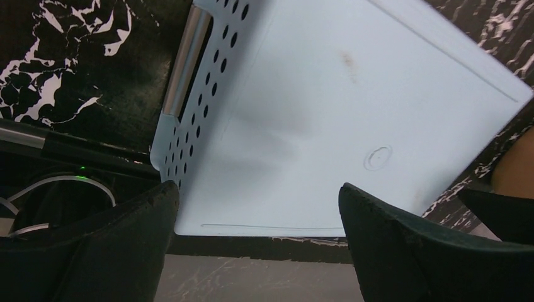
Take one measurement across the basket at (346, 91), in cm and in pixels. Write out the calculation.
Actual size ≈ 31.0 cm
Opposite edges: (160, 118), (511, 118)
Apparent size = 511 − 160 = 351 px
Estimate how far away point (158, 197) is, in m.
0.121
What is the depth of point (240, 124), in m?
0.150
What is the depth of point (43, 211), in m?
0.182
